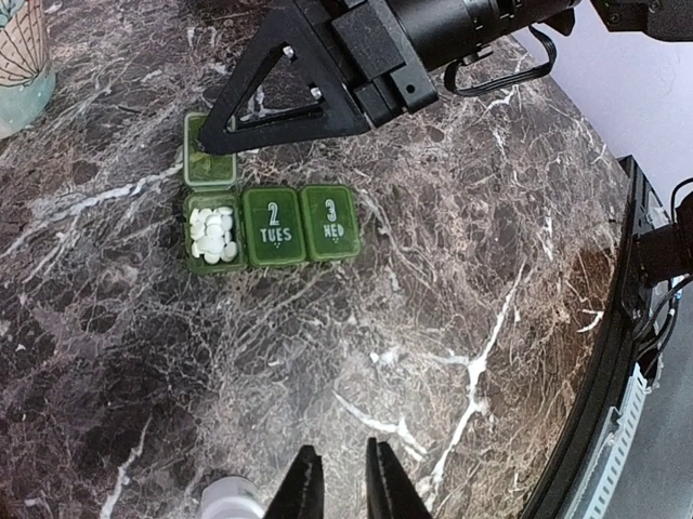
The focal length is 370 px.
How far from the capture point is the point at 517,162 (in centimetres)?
30.7

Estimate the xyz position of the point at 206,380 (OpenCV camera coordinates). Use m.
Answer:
(-0.065, 0.059, 0.170)

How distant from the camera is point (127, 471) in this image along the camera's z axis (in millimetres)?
141

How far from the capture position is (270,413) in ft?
0.577

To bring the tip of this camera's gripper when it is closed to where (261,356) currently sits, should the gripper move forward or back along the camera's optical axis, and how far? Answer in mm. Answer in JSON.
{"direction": "forward", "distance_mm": 91}

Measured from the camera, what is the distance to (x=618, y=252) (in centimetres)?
34.3

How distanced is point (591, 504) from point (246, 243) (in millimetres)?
362

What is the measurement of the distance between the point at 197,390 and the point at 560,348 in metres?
0.270

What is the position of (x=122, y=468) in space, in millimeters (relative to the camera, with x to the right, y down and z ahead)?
(-104, 101, 141)

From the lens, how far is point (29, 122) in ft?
0.537

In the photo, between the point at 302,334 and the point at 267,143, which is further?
the point at 302,334

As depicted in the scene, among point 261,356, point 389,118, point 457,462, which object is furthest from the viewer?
point 457,462

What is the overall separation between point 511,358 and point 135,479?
0.247 meters

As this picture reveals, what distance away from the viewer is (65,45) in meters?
0.185

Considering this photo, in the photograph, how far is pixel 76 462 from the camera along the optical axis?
0.132m

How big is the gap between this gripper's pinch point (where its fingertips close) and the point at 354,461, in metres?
0.107

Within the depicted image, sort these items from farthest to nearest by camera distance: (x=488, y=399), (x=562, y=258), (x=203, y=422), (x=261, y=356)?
1. (x=562, y=258)
2. (x=488, y=399)
3. (x=261, y=356)
4. (x=203, y=422)

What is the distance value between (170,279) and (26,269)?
0.273 feet

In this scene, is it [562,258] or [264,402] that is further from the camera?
[562,258]

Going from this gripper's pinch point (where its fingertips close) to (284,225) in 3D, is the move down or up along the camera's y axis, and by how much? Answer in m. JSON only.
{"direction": "up", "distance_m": 0.071}

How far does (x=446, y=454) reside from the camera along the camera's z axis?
20.3 centimetres

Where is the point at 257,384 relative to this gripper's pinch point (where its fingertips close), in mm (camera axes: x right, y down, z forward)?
(-43, 8, 86)

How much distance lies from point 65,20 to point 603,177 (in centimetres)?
58.1

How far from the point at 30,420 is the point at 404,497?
0.180 meters

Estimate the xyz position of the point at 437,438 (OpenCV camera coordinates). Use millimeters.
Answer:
(61, 108, 204)

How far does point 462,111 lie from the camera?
0.298 m

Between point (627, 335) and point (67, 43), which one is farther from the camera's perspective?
point (627, 335)
